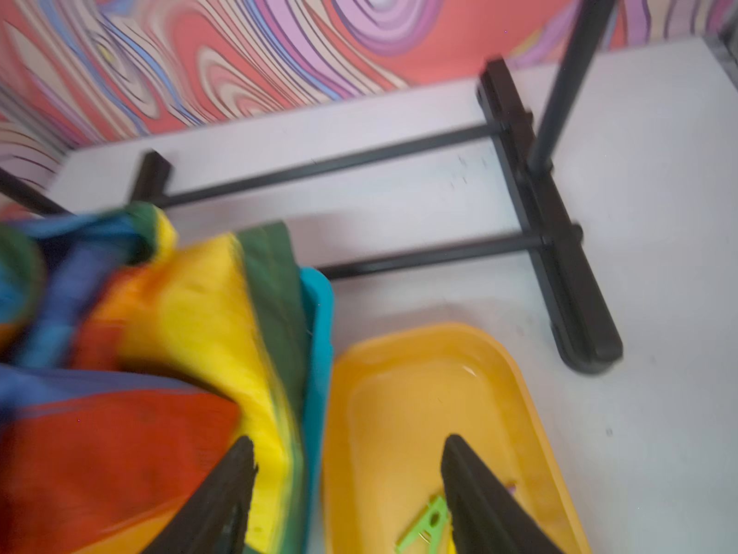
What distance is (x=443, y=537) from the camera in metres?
0.26

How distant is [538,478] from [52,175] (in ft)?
3.26

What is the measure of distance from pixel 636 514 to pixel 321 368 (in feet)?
0.85

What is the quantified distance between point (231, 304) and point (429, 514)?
0.23m

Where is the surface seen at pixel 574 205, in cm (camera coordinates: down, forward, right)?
(-7.6, 37.0, 23.1)

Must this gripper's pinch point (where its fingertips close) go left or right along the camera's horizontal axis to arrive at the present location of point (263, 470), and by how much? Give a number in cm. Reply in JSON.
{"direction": "left", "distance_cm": 5.6}

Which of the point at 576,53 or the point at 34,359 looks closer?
the point at 34,359

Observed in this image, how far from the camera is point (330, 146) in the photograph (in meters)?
0.49

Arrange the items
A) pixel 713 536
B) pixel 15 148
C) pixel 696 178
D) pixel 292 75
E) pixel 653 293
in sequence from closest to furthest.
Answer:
pixel 713 536 < pixel 653 293 < pixel 696 178 < pixel 292 75 < pixel 15 148

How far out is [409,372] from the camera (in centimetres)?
31.2

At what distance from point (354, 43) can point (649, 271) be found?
0.48 meters

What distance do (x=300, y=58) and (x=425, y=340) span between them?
481mm

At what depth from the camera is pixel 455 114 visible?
1.541 feet

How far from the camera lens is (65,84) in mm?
544

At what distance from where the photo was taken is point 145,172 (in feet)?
1.62

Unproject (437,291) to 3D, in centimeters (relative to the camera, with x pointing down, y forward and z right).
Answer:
(1.5, 35.3, 7.5)

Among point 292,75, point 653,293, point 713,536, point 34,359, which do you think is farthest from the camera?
point 292,75

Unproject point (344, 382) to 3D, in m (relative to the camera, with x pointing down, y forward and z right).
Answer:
(0.095, 0.299, -0.025)

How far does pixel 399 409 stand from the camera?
11.94 inches

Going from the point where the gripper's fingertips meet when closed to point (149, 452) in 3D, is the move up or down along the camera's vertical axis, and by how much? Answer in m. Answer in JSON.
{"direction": "down", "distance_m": 0.026}

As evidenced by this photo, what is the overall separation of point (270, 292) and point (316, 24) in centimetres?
43.9

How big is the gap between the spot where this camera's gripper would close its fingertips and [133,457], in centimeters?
11.0

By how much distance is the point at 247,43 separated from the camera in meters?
0.49

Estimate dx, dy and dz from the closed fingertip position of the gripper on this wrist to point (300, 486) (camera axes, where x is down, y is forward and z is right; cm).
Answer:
(6.3, 8.2, -3.4)

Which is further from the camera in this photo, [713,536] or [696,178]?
[696,178]

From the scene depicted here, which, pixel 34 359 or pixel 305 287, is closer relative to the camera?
pixel 34 359

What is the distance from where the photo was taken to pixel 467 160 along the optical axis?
0.42 m
